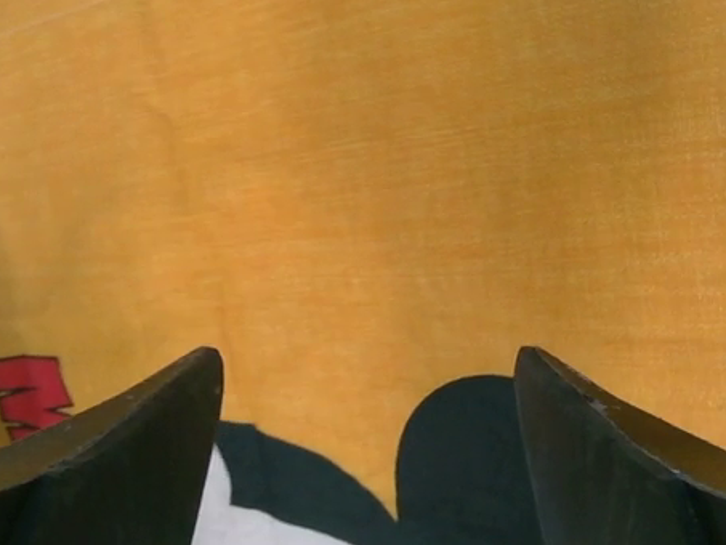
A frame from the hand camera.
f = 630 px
From where this photo was taken, how far away is the spot at pixel <483, 292>?
A) 25 cm
B) 14 cm
=> A)
What's the camera depth reading for the spot at pixel <106, 96>?
A) 16 cm
B) 32 cm
=> B)
If I drew a straight line from the spot at pixel <483, 292> to the spot at pixel <505, 457>, how long would it be?
A) 4 cm
B) 7 cm
=> B)
Guess how far the spot at pixel <298, 409> is from the lens.
A) 31 cm
B) 17 cm
=> A)
